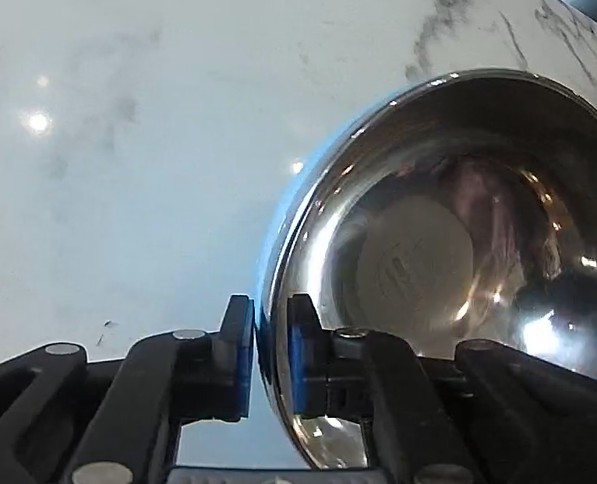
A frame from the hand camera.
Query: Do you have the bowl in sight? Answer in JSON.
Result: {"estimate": true}
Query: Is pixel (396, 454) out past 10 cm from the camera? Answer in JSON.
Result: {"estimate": false}
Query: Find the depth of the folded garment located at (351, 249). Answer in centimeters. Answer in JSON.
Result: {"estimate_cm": null}
